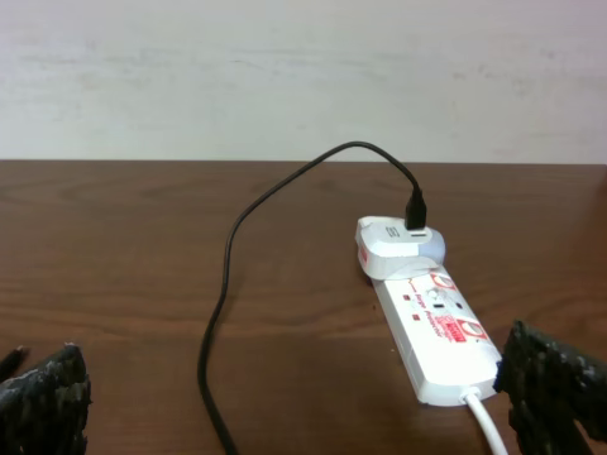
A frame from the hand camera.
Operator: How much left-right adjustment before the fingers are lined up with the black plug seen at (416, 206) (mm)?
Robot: right 109
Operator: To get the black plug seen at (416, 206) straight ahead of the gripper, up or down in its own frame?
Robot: down
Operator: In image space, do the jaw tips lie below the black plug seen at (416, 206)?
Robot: yes
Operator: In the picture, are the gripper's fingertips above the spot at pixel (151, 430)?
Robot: yes
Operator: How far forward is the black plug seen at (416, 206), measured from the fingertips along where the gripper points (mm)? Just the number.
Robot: 243
